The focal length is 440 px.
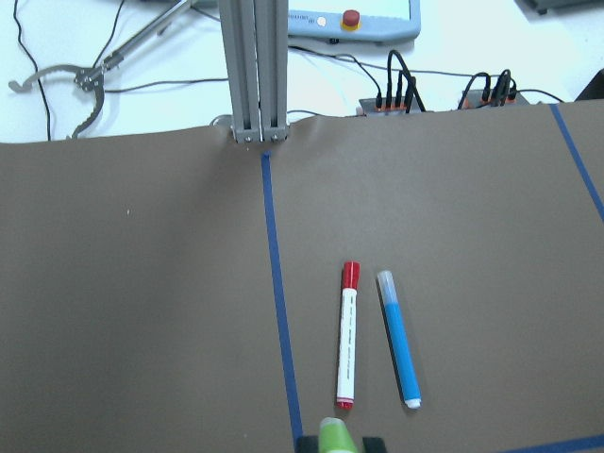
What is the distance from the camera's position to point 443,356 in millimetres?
439

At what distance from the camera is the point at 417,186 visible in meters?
0.531

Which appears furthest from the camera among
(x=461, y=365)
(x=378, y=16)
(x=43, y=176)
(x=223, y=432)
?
(x=378, y=16)

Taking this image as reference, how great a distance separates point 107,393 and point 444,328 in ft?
1.108

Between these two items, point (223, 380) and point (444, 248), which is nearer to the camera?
point (223, 380)

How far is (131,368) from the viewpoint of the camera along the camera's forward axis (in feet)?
1.383

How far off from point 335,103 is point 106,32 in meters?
0.432

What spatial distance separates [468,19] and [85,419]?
87.8 centimetres

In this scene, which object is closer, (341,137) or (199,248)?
(199,248)

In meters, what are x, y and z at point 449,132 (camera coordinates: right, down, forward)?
(0.193, -0.121, 0.571)

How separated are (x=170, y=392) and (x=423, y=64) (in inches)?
26.01

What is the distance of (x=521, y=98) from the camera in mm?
708

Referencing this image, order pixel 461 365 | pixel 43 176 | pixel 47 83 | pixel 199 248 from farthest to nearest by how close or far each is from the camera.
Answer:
pixel 47 83 → pixel 43 176 → pixel 199 248 → pixel 461 365

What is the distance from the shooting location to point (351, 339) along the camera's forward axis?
43.1cm

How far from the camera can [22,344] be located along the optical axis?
0.427m

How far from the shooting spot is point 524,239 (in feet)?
1.652

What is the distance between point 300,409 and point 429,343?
146mm

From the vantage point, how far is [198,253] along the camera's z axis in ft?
1.572

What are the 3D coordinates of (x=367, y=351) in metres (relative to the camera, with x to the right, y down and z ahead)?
(0.066, 0.127, 0.438)

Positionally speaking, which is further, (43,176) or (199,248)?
(43,176)

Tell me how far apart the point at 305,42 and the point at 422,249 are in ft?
1.548

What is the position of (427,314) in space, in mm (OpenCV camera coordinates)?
(131, 95, 459)

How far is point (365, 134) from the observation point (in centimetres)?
56.3
